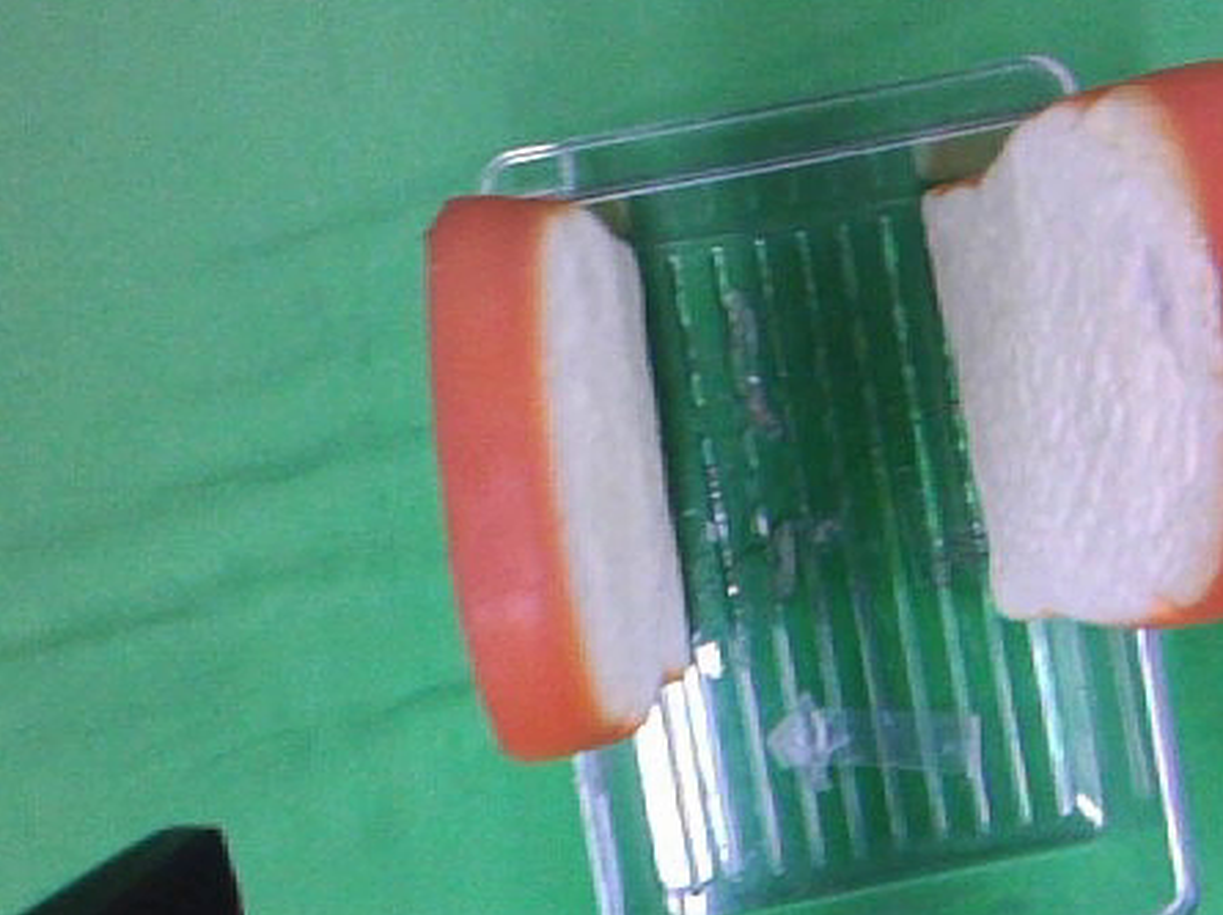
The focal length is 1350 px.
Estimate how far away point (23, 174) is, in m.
0.344
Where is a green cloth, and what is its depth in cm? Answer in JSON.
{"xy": [180, 611], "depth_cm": 35.0}
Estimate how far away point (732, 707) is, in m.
0.354
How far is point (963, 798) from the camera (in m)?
0.357
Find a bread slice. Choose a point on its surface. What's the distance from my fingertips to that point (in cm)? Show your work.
Where the fingertips would meet: at (782, 914), depth ≈ 12.1 cm
Bread slice: at (1133, 267), depth ≈ 23.7 cm
Forward = object depth - fingertip depth = 23.7 - 12.1 = 11.6 cm
Right of the fingertips ≈ 6.1 cm
Down from the fingertips ≈ -8.2 cm
Distance = √(forward² + right² + down²) = √(11.6² + 6.1² + (-8.2)²) = 15.5 cm
